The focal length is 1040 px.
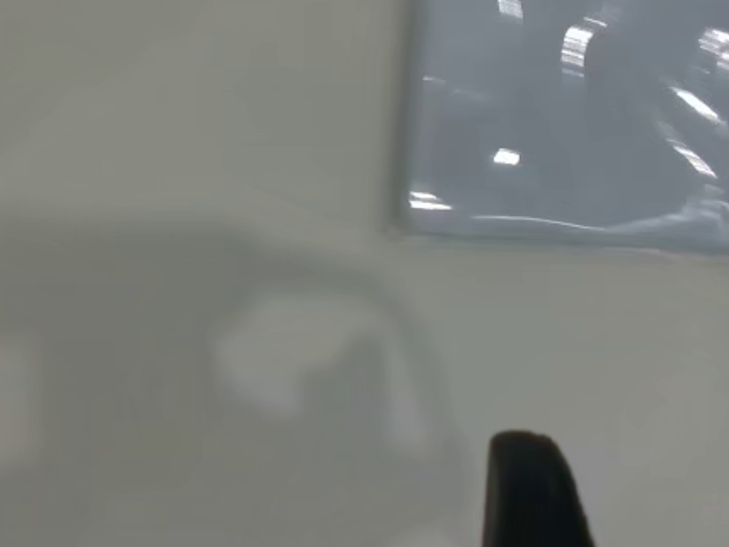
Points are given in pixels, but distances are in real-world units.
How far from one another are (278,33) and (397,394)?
0.12m

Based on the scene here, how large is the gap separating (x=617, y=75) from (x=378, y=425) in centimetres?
13.3

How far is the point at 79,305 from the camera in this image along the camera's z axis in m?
0.30

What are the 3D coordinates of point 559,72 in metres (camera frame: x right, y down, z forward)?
(0.061, -0.063, 0.329)

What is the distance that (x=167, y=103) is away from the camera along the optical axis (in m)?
0.31

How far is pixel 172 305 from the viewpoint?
0.30 meters

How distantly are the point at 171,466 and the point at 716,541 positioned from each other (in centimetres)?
17.2

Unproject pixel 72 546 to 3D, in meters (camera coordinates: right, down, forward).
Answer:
(-0.082, 0.077, 0.294)

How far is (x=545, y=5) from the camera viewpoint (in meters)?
0.33

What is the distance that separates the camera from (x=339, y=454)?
0.31 metres

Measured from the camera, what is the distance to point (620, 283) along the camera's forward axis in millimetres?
331

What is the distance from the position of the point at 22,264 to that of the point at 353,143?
103 mm

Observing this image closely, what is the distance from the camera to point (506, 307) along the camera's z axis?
1.061 ft

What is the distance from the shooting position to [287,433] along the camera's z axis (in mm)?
308

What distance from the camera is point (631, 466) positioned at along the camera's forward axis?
12.95 inches

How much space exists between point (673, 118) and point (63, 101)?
7.40 inches

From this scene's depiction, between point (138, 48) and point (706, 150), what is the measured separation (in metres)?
0.18

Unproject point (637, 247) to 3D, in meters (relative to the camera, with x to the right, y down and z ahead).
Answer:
(0.086, -0.008, 0.332)
